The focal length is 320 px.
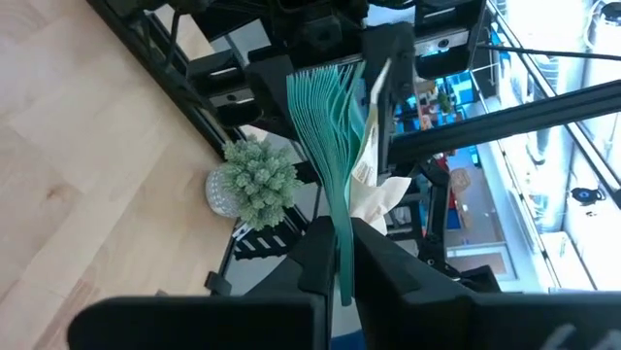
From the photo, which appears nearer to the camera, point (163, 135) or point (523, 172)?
point (163, 135)

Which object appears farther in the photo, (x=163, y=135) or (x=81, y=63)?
(x=163, y=135)

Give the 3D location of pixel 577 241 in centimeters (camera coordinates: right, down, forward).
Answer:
(325.6, 78.0, 382.2)

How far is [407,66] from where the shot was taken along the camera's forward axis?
18.8 centimetres

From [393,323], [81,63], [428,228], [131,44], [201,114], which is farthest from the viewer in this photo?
[428,228]

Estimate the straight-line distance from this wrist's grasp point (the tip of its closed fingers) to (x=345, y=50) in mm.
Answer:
131

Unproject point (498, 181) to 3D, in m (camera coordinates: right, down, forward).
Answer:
(2.505, 0.045, 4.222)

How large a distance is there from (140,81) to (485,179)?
15.204 ft

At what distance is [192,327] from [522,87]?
4.62 meters

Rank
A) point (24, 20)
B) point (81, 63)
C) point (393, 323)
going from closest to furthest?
point (393, 323)
point (24, 20)
point (81, 63)

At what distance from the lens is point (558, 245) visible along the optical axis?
3966 mm

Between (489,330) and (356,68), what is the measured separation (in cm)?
8.6

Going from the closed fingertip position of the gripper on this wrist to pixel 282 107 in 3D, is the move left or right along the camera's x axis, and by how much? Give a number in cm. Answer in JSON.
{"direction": "left", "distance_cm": 2.8}

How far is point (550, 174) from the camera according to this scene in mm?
3887

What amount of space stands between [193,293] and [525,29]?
4.66 m

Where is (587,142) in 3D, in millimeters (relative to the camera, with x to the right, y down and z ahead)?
(2900, -375, 3284)

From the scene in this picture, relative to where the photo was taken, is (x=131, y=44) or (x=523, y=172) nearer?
(x=131, y=44)

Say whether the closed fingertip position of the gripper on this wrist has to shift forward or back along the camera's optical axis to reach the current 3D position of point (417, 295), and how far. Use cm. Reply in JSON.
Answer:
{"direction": "back", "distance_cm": 5.2}

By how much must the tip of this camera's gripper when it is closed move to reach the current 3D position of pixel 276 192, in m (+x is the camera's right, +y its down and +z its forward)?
(-0.067, 0.002, 0.375)

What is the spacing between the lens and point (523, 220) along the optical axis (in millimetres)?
4115

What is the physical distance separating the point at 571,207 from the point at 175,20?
4769mm

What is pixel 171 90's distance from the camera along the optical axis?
1.585ft

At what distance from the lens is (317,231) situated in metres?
0.09

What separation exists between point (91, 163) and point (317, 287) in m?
0.40

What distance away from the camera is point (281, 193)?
49.0 centimetres

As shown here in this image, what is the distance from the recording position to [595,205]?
11.556 ft

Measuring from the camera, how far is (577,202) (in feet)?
12.14
